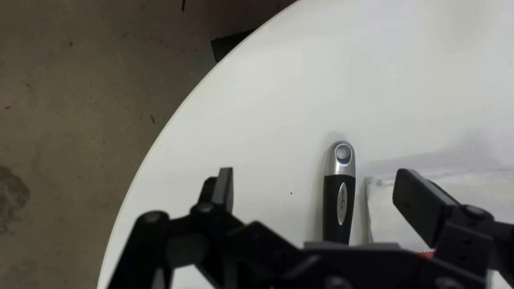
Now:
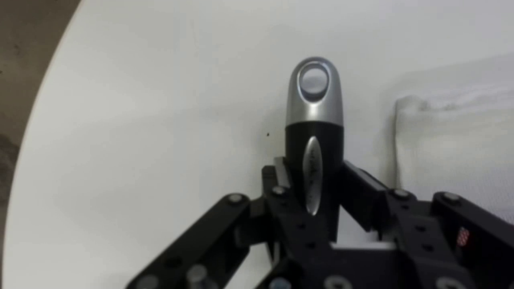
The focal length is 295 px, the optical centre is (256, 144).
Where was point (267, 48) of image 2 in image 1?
[289, 145]
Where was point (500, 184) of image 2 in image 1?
hidden
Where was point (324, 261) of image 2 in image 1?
on the gripper
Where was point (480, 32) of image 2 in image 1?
[409, 142]
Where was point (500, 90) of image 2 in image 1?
[421, 174]
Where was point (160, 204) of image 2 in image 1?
hidden
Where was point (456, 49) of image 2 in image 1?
[396, 151]
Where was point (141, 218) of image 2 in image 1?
hidden
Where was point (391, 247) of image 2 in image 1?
on the gripper
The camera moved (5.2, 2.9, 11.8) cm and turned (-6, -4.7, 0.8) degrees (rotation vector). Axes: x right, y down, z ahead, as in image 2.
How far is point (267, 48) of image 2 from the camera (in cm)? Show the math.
Same point in image 1: (289, 145)
Lens distortion: small
With the camera's turn undone = (289, 145) rotated by (6, 4.7, -0.8) degrees = (314, 113)
Disparity in y = 113 - 48 = 65 px
Pixels from centre = 113 - 144 = -31 px
Depth = (focal length × move down - pixels from centre × move ahead) / disparity = (295 × 2.9 - (-31) × 11.8) / 65 = (855.5 - (-365.8)) / 65 = 1221.3 / 65 = 18.8 cm
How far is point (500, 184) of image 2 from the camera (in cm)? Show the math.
Same point in image 1: hidden, so can't triangulate
Depth ≈ 15.8 cm
